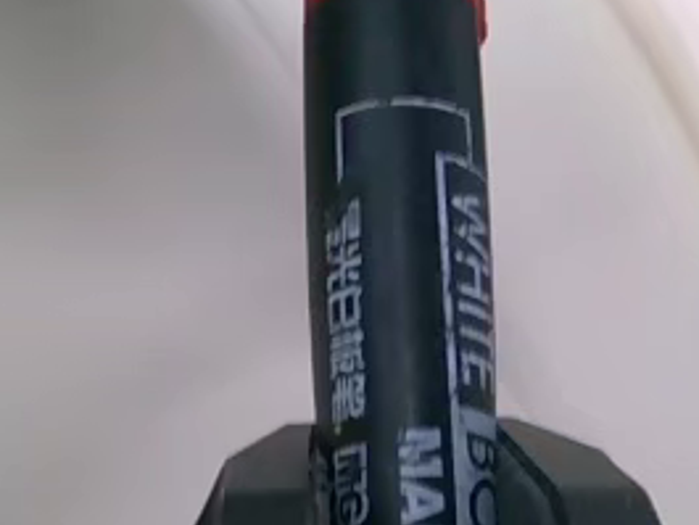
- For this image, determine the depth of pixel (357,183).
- The depth is 9.1 cm.
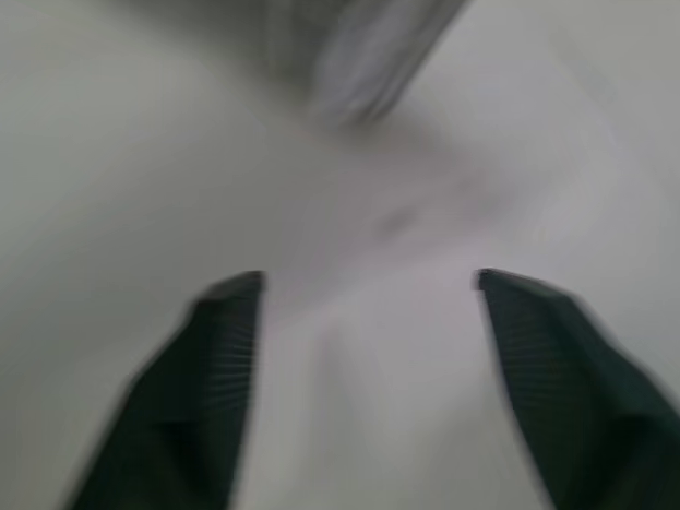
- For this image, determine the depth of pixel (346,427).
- The depth is 12.8 cm.
